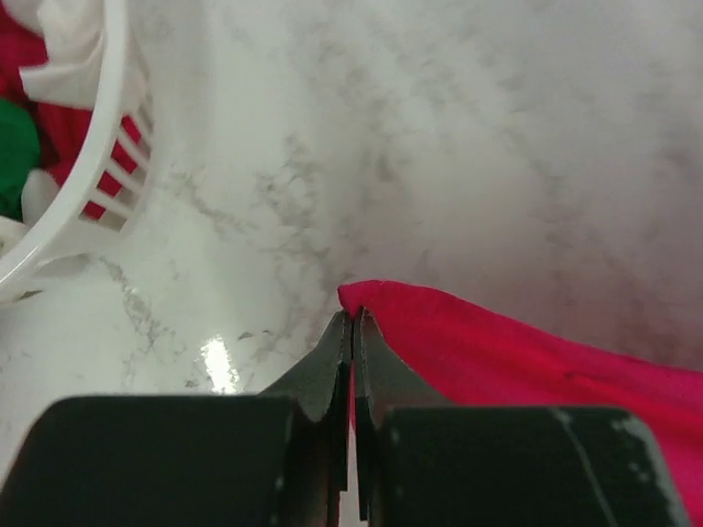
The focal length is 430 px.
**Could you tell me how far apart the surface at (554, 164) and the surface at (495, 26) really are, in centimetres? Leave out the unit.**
16.1

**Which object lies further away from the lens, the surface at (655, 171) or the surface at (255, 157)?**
surface at (655, 171)

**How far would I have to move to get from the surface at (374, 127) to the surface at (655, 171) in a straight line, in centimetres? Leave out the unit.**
32.4

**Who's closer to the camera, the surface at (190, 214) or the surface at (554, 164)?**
surface at (190, 214)

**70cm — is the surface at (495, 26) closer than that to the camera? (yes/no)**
yes

